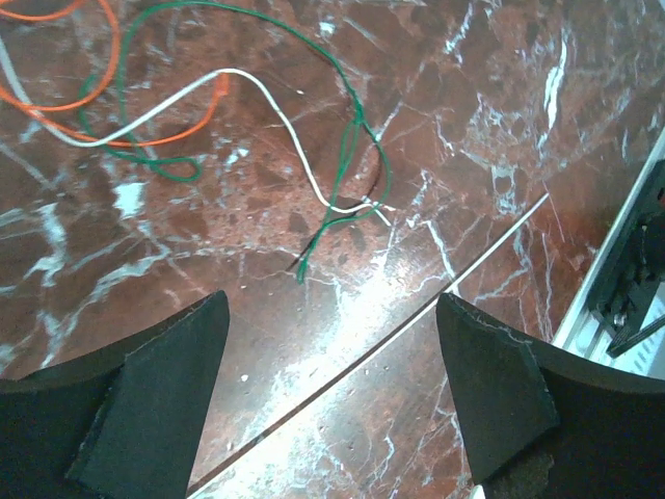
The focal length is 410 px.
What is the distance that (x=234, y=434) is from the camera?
0.791ft

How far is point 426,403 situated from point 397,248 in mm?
116

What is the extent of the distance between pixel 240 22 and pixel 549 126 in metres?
0.276

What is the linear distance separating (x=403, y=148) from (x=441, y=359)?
15.9cm

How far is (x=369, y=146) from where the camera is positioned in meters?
0.286

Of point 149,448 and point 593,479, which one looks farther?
point 149,448

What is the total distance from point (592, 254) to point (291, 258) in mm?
297

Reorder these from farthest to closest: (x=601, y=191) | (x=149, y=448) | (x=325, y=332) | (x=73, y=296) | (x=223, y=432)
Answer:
(x=601, y=191) → (x=325, y=332) → (x=223, y=432) → (x=73, y=296) → (x=149, y=448)

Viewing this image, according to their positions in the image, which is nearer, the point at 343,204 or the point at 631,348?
the point at 343,204

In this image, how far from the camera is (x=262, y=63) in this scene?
0.840 feet

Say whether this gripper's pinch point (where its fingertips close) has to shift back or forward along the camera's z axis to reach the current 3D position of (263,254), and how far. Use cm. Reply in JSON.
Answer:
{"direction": "forward", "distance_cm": 10.3}

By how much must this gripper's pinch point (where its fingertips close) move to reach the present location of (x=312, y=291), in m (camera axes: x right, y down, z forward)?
(-0.008, 0.008, 0.115)

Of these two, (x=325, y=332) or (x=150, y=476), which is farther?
(x=325, y=332)

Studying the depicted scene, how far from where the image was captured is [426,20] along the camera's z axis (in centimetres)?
31.0

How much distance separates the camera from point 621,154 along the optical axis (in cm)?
40.2

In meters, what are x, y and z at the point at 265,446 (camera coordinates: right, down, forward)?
(-0.042, 0.120, 0.248)

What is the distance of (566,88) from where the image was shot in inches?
14.68

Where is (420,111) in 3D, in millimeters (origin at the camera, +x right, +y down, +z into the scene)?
(65, -105, 305)

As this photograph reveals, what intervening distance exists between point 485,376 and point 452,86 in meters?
0.273

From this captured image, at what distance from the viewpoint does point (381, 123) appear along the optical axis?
11.45 inches

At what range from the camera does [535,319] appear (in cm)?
34.7

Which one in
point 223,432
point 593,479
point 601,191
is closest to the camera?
point 593,479

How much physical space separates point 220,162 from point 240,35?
8.2cm

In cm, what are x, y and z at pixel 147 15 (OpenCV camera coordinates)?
(-10.6, -13.4, 22.9)

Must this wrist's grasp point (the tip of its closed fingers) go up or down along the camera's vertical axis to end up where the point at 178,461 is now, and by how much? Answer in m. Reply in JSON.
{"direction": "down", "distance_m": 0.037}

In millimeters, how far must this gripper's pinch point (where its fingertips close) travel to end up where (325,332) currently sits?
123

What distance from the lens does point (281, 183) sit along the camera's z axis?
259 millimetres
